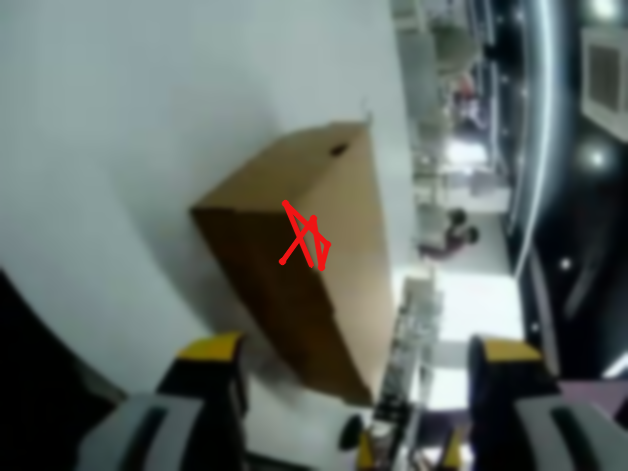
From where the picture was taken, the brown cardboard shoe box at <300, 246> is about 0.154 metres away.
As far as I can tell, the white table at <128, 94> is 0.127 metres from the camera.
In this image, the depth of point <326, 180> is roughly 0.171 metres.
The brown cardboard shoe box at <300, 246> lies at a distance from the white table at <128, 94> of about 0.142 metres.
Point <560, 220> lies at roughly 3.007 metres from the camera.
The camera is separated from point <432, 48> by 1.004 metres.
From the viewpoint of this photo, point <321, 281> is 0.170 metres away.
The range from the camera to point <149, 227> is 0.156 metres.
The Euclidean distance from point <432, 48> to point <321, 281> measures 1.334 metres.
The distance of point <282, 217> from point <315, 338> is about 0.123 metres.
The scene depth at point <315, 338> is 0.222 metres.
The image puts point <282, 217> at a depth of 0.145 metres.
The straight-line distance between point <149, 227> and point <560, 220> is 4.733 metres.
